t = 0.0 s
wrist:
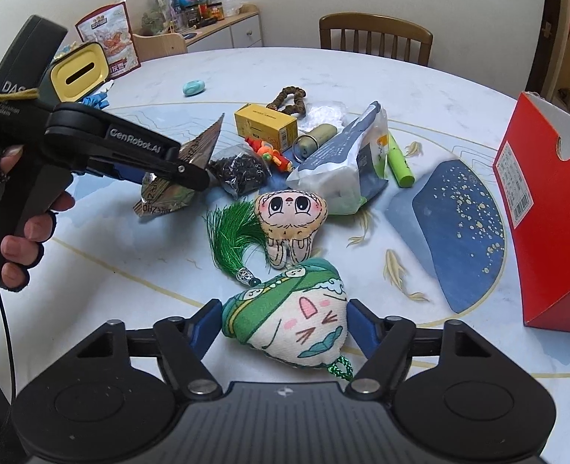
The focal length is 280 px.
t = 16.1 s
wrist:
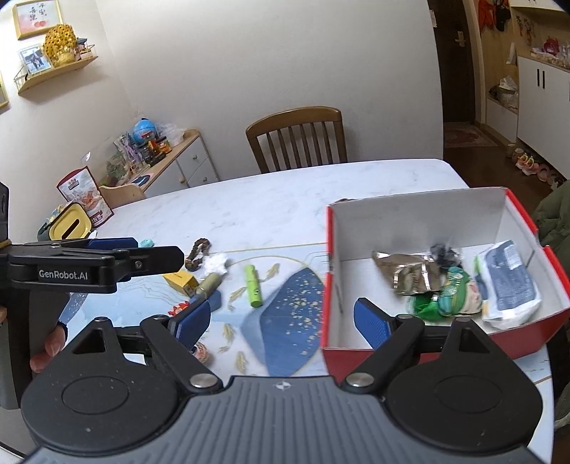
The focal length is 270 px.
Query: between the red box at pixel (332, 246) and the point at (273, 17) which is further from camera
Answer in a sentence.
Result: It would be the point at (273, 17).
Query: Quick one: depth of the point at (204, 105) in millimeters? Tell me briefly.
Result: 1222 mm or so.
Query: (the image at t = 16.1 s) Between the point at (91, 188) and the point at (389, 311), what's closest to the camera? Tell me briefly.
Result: Should be the point at (389, 311).
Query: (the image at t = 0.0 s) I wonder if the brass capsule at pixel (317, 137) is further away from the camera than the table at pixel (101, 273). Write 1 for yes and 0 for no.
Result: 1
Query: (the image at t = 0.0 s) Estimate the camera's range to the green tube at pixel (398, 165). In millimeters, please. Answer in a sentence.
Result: Its depth is about 248 mm.
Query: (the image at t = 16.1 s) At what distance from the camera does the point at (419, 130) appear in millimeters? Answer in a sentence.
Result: I'd say 1156 mm.
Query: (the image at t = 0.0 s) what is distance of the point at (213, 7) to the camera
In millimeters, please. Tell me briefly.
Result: 814 mm.
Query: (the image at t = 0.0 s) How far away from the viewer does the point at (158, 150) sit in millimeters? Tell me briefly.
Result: Estimated at 148 mm.
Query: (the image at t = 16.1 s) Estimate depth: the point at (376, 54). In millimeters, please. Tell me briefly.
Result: Around 949 mm.
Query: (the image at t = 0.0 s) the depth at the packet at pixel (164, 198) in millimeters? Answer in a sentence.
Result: It's about 207 mm away.
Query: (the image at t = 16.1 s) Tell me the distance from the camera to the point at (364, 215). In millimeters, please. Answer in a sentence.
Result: It's roughly 356 mm from the lens.
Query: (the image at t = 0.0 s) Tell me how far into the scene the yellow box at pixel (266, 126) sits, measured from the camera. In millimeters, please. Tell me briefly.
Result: 272 mm from the camera.
